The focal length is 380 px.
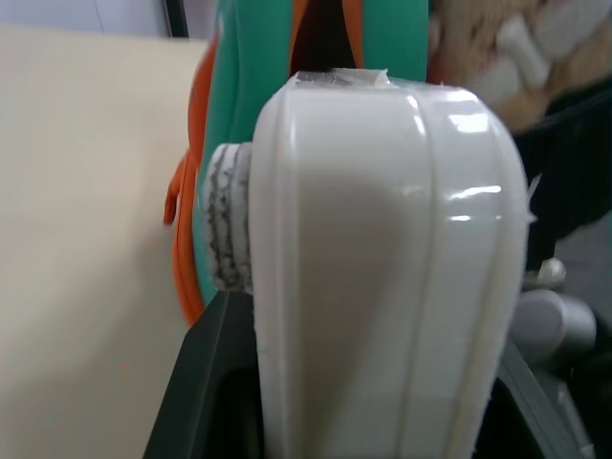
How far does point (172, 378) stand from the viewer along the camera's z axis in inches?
2.40

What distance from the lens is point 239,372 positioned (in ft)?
0.203

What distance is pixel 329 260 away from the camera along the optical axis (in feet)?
0.203
